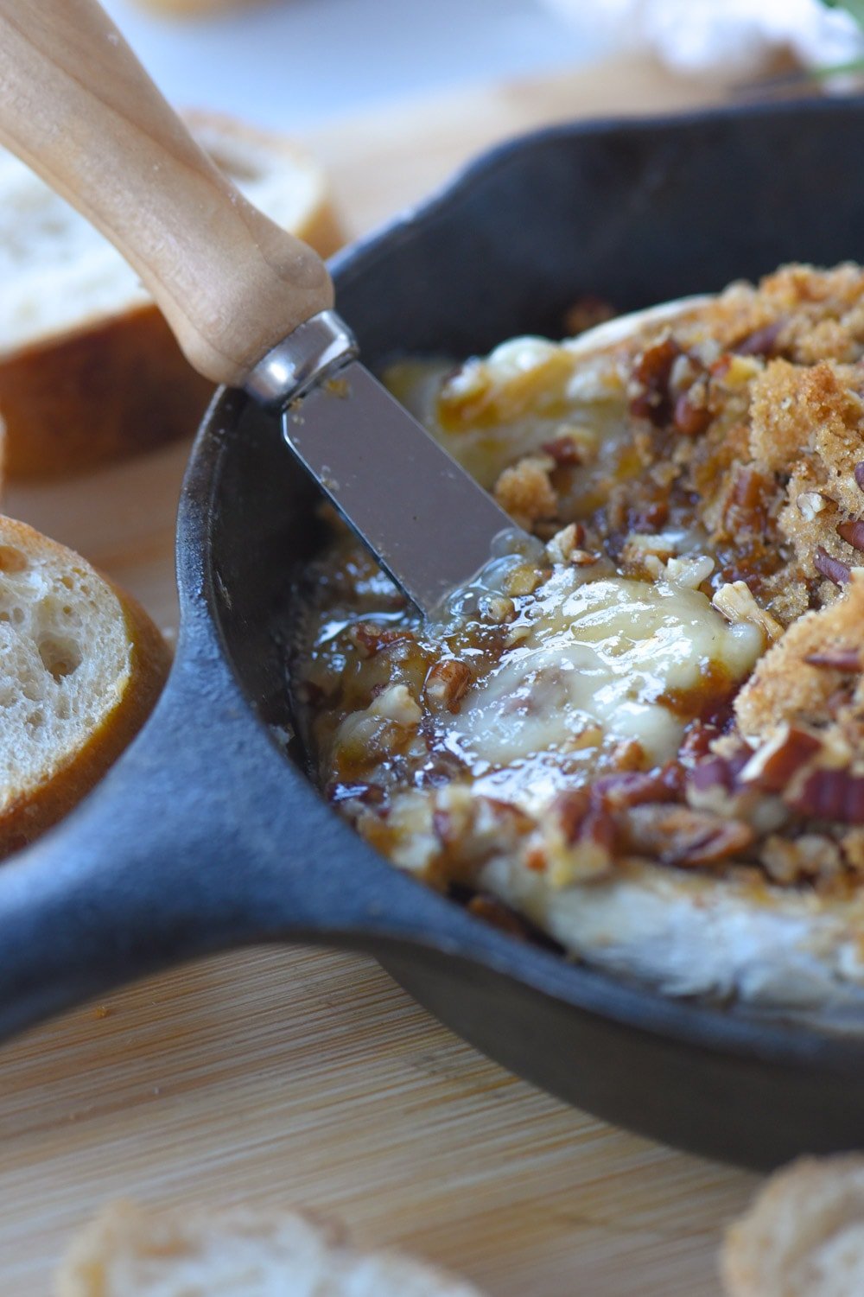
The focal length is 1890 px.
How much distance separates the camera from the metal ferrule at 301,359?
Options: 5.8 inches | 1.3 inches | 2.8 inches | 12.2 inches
12.2 inches
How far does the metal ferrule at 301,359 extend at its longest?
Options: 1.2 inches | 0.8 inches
0.8 inches
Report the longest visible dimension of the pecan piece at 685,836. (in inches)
0.7 inches
